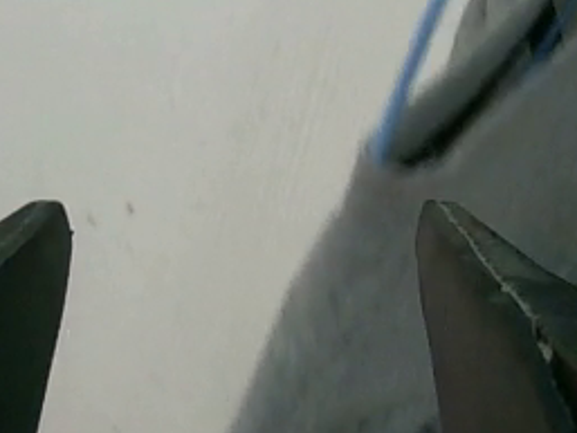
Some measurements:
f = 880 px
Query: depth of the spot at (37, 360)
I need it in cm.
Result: 13.7 cm
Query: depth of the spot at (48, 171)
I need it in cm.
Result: 55.4 cm
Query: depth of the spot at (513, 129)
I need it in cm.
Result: 24.0 cm
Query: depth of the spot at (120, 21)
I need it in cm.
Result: 57.2 cm
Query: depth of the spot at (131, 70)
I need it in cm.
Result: 55.7 cm
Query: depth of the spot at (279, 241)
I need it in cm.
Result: 48.9 cm
